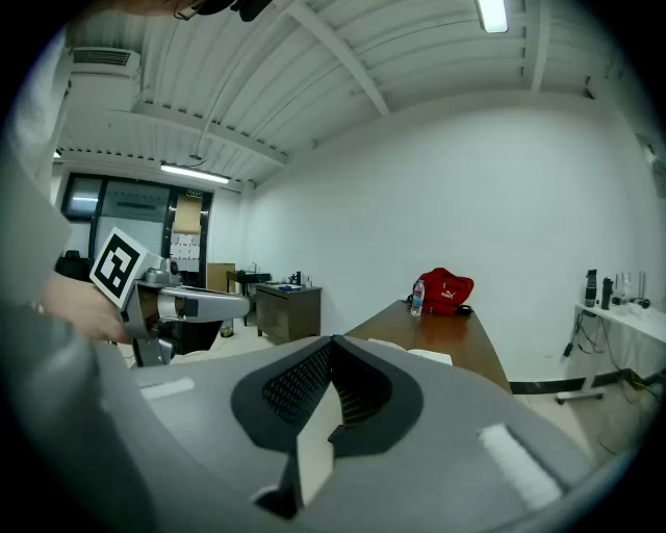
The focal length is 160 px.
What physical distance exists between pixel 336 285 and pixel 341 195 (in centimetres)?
100.8

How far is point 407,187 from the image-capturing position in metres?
1.237

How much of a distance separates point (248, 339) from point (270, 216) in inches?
79.75

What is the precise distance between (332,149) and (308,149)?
0.545 metres

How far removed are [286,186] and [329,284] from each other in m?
1.754

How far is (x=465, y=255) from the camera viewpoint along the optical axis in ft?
3.163

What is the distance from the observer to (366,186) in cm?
148.7

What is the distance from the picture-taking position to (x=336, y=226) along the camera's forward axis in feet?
5.637

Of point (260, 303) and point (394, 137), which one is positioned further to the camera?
point (260, 303)

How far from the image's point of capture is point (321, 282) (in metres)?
1.845

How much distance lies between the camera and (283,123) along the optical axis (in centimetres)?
168.1

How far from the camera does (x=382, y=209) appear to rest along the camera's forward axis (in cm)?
139.0

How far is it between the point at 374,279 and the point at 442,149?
52.40 inches

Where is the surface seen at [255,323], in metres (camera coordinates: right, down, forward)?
(-1.317, 1.018, 2.390)

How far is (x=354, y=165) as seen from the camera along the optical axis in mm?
1583

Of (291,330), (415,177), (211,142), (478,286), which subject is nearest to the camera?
(478,286)

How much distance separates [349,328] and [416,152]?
184.9 cm

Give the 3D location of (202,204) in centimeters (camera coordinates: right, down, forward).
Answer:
(-307.6, -135.6, 293.1)

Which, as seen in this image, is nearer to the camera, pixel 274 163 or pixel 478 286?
pixel 478 286

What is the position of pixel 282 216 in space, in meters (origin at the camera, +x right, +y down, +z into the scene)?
(-0.817, -0.739, 2.381)

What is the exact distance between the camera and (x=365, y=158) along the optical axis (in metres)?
1.493

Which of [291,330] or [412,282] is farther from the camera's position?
[291,330]

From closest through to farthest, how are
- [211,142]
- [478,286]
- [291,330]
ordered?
1. [478,286]
2. [291,330]
3. [211,142]
